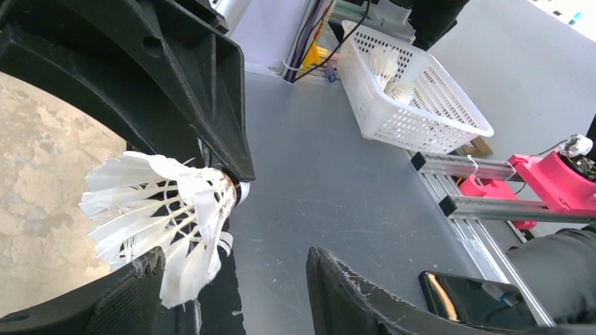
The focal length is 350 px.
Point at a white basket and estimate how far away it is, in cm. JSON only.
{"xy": [430, 125], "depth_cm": 63.2}
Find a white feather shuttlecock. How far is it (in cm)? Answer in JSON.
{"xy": [383, 56], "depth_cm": 77.7}
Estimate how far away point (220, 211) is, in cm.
15.3
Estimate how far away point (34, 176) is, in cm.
40.7
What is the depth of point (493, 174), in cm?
74.7
